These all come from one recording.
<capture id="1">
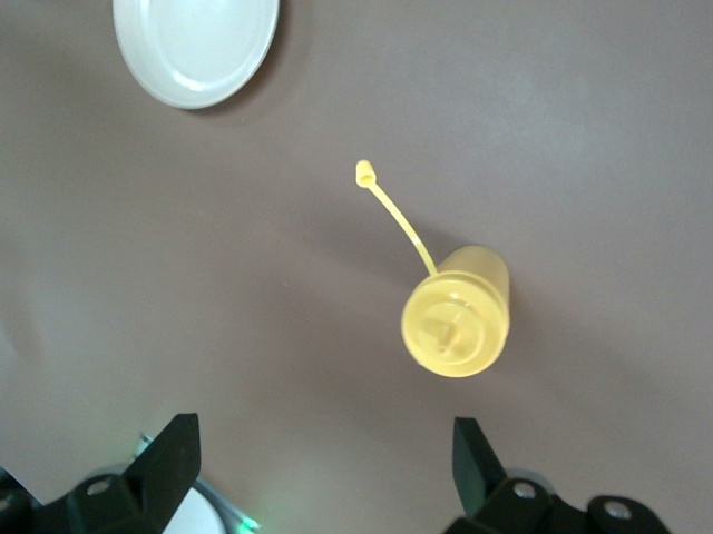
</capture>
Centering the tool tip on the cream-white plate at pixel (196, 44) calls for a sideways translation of 16.0 cm to the left.
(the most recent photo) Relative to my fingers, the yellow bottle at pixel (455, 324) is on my right.
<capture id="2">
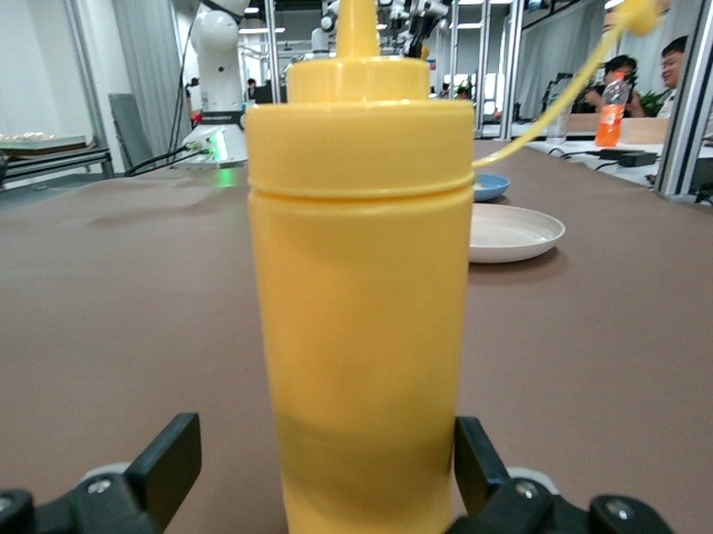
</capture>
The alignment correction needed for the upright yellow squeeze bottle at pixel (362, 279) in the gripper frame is 1.1 cm to the right and 6.4 cm up.
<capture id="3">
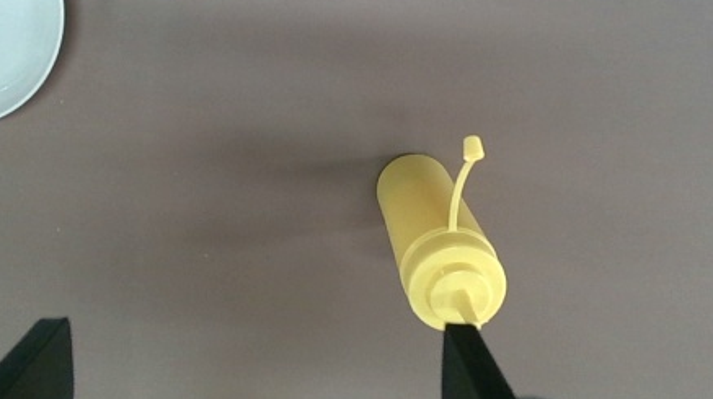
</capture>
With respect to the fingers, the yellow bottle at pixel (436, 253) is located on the right.
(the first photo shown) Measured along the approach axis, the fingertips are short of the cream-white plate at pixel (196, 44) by 32.7 cm.
